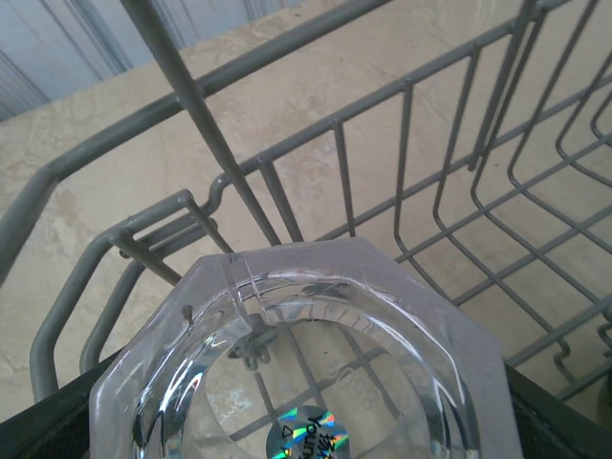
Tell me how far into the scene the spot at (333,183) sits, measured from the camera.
around 0.310 meters
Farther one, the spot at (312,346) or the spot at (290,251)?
the spot at (312,346)
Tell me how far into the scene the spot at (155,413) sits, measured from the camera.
around 0.071 meters
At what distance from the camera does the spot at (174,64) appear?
around 0.074 meters
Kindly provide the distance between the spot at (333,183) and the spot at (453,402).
around 0.251 meters
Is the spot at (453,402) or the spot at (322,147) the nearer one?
the spot at (453,402)
